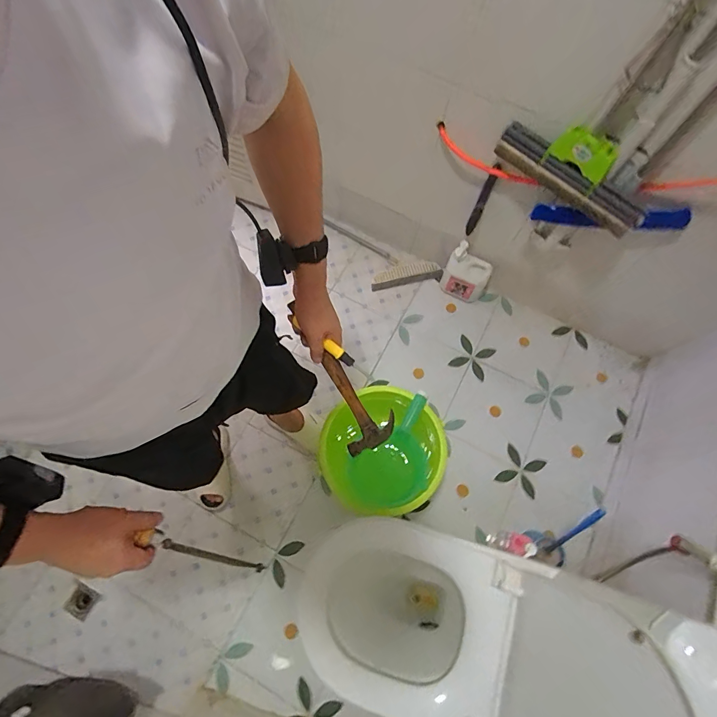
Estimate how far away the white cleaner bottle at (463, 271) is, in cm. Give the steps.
Opposite edges: (468, 241), (444, 292)
Real span ≈ 20.2 cm
Apparent span = √((468 - 444)² + (292 - 241)²) = 56 px
Focal length ≈ 390 px
Depth = focal length · real span / apparent span = 390 · 20.2 / 56 = 140.7 cm
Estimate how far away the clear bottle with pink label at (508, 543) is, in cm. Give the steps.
Opposite edges: (486, 536), (537, 551)
Real span ≈ 15.2 cm
Apparent span = √((537 - 486)² + (551 - 536)²) = 53 px
Depth = focal length · real span / apparent span = 390 · 15.2 / 53 = 111.8 cm
